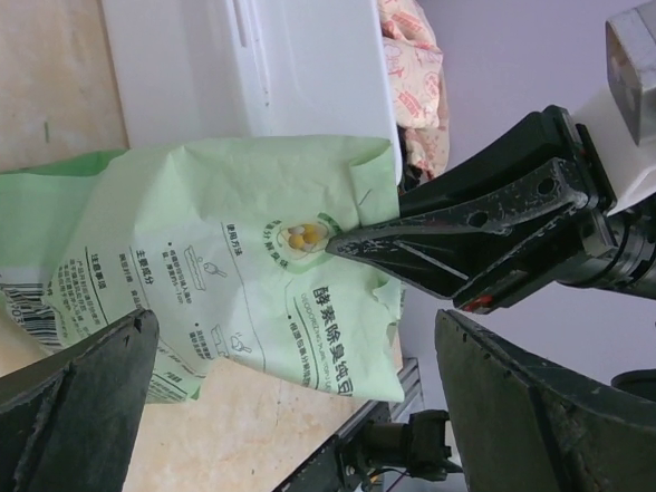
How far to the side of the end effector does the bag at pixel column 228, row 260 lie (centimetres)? left by 3.5 cm
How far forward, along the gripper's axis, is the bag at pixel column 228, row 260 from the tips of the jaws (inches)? 3.3 in
